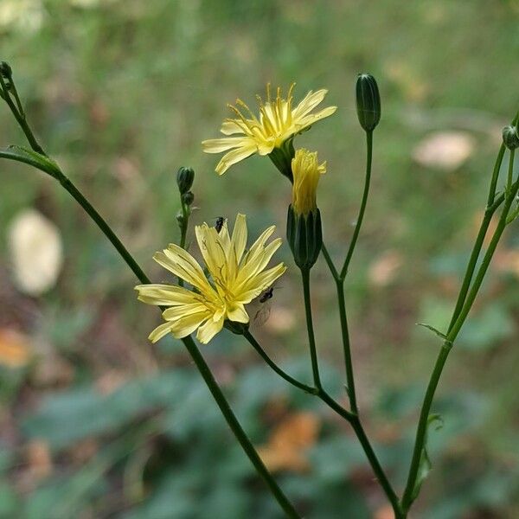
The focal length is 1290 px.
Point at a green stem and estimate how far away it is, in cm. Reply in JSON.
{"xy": [449, 347], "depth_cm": 14.9}
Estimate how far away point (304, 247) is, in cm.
15.4
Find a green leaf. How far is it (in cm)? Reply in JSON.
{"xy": [425, 458], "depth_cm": 15.8}
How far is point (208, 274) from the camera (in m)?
0.161
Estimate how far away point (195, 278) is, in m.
0.158
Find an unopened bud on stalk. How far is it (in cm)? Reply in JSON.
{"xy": [304, 209], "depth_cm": 15.4}
